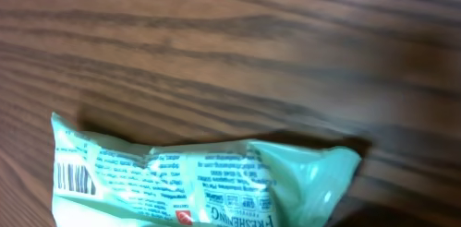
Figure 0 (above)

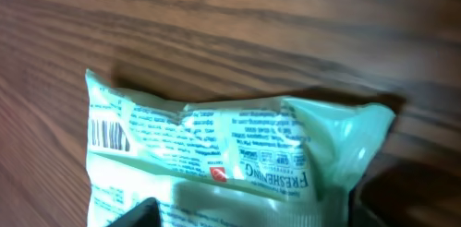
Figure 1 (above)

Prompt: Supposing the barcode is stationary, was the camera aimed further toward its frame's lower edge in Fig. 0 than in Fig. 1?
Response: No

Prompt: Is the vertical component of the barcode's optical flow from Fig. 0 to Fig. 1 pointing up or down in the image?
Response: Up

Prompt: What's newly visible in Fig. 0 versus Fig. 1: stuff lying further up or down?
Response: Up

